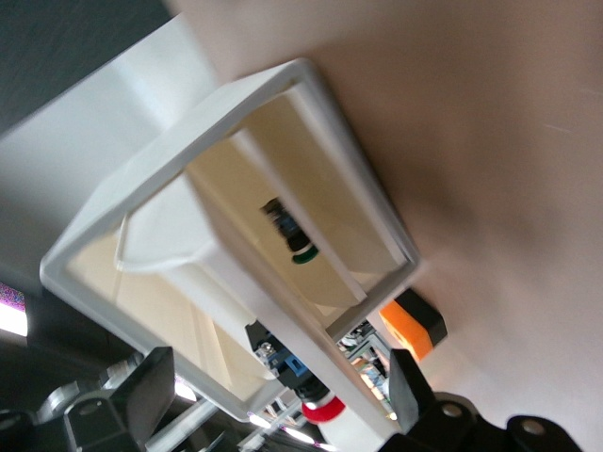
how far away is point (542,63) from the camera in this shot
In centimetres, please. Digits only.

15.0

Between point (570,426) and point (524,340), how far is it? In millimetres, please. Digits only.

145

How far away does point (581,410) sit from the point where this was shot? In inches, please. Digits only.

13.6

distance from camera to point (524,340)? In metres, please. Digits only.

0.348

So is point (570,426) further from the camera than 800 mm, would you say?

no

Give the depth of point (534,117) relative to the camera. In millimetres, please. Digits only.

170

